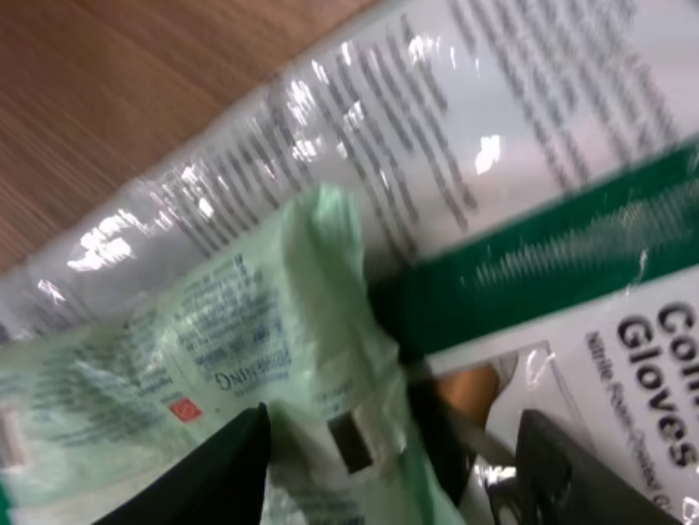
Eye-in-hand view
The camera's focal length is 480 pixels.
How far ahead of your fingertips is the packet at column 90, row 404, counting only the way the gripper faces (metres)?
0.019 metres
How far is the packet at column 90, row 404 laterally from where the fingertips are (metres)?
left by 0.074 metres
